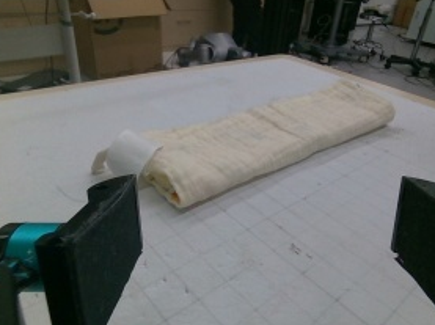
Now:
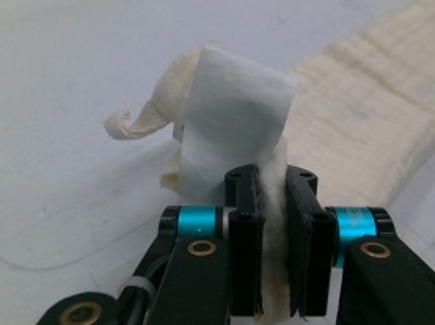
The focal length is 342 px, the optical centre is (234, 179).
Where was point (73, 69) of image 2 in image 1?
[107, 129]
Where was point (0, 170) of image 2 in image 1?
[68, 167]
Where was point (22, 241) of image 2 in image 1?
[81, 192]
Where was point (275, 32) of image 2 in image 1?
[227, 114]
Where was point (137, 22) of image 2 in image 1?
[144, 110]
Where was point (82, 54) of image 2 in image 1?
[112, 123]
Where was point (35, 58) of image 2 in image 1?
[85, 125]
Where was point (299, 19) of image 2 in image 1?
[242, 108]
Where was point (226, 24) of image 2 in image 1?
[197, 111]
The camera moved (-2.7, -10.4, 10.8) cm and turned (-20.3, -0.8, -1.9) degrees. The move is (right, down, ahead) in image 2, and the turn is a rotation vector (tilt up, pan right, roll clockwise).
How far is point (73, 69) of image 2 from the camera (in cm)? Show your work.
In image 1: (107, 129)
Lens distortion: small
Corrected for the turn = (107, 129) rotated by (20.3, 0.8, 1.9) degrees = (101, -12)
Disparity in y = -12 - 69 = -81 px
Pixels from centre = -12 - 179 = -191 px
Depth = (focal length * move down - pixels from centre * move ahead) / disparity = (342 * (-10.4) - (-191) * 10.8) / (-81) = (-3556.8 - (-2062.8)) / (-81) = -1494 / (-81) = 18.4 cm
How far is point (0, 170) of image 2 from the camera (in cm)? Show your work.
In image 1: (68, 167)
Lens distortion: small
Corrected for the turn = (68, 167) rotated by (20.3, 0.8, 1.9) degrees = (63, 33)
Disparity in y = 33 - 170 = -137 px
Pixels from centre = 33 - 179 = -146 px
Depth = (focal length * move down - pixels from centre * move ahead) / disparity = (342 * (-10.4) - (-146) * 10.8) / (-137) = (-3556.8 - (-1576.8)) / (-137) = -1980 / (-137) = 14.5 cm
